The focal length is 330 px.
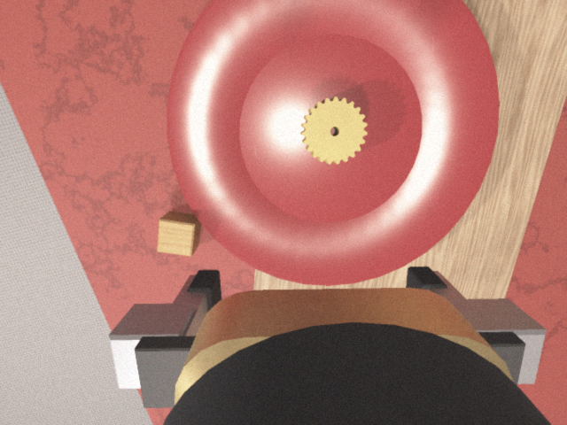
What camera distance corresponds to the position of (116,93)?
269 mm

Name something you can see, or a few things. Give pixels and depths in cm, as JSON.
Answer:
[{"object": "plate", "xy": [267, 98], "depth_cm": 26.7}, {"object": "gear", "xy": [343, 131], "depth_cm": 25.4}, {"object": "cube", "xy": [179, 233], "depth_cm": 27.0}]

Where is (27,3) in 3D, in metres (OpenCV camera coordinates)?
(-0.195, -0.159, 0.251)

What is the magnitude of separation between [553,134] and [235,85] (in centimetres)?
27.2

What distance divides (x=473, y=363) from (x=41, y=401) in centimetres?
185.9

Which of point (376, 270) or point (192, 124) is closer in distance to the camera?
point (192, 124)

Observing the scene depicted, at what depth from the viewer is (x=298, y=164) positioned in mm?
281

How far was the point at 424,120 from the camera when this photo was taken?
0.894ft

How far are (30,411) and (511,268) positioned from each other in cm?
185.4

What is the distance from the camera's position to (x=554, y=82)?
0.889 ft

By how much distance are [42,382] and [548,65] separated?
5.973ft

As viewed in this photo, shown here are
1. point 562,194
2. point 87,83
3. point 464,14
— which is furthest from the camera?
point 562,194

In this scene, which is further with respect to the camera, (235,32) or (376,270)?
(376,270)

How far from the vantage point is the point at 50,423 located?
140.9 cm

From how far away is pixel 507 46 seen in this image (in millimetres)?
263

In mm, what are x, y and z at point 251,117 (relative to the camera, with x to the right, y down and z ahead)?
(-27, -78, 270)

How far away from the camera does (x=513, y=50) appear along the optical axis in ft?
0.87

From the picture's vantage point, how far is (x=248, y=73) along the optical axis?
260 mm
